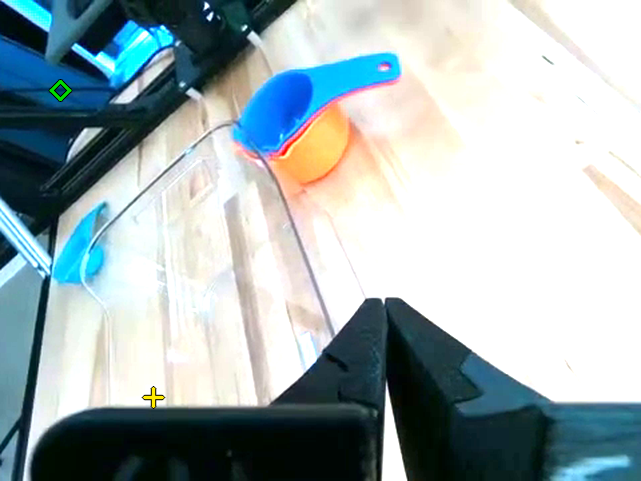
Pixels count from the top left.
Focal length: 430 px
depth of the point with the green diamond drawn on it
107.9 inches
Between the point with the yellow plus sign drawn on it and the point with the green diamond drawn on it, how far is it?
116.3 inches
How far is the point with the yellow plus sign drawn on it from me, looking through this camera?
15.4 inches
